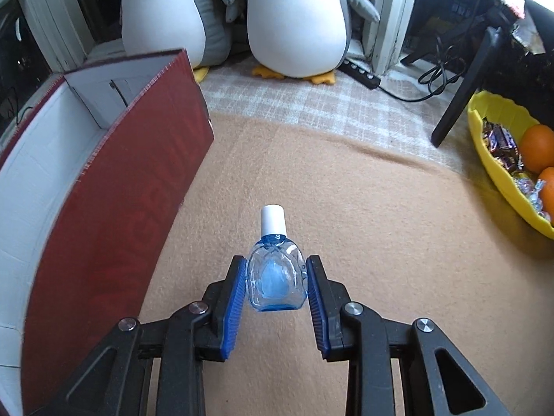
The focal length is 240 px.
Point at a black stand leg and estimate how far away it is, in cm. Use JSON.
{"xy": [461, 103], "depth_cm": 18.1}
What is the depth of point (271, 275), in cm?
11.2
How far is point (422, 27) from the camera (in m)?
0.223
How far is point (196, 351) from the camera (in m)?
0.061
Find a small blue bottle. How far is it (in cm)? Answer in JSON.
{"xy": [277, 268], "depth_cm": 11.4}
